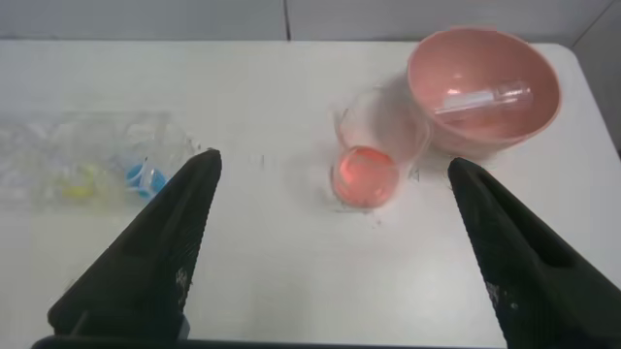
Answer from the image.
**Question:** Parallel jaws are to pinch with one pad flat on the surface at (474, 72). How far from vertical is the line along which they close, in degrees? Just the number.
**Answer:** 45

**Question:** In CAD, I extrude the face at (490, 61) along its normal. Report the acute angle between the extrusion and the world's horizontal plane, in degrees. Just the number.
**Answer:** 28

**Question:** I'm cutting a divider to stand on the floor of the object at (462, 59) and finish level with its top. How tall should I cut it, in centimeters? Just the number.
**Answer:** 6.6

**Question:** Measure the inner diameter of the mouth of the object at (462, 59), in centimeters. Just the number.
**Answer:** 14.2

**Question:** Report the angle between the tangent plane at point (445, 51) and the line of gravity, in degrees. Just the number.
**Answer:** 29

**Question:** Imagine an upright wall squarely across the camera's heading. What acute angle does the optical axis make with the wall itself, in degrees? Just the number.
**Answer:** 25

